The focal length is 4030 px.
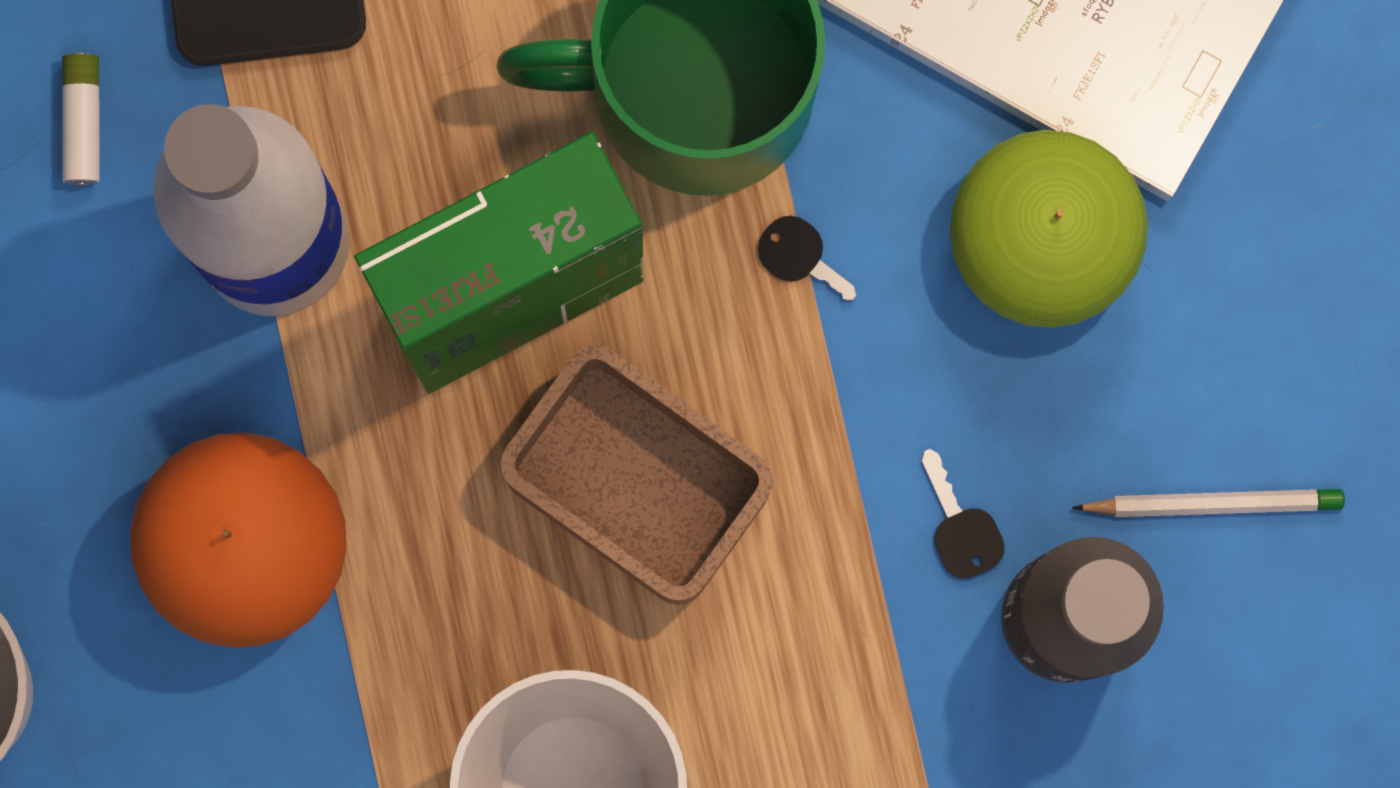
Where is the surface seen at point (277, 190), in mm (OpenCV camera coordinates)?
(-148, -71, 1410)

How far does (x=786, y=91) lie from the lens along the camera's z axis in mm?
1584

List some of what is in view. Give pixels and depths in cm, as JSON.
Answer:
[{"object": "mug", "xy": [690, 84], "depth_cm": 158.4}, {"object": "battery", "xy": [80, 119], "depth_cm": 157.0}]

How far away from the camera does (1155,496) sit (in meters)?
1.570

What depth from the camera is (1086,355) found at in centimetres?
158.1

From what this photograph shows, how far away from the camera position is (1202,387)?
1.580 m

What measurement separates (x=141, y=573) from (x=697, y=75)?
0.293 meters

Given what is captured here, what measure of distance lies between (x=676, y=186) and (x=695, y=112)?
33 millimetres

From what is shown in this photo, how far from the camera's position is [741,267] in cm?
158.1

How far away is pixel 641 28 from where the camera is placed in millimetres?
1586

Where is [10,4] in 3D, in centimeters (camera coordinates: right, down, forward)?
(-27.2, -15.3, 158.9)

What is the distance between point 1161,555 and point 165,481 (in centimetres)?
38.7

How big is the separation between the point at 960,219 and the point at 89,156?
34.0 centimetres

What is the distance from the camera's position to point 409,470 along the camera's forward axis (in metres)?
1.572

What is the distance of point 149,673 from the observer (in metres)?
1.564
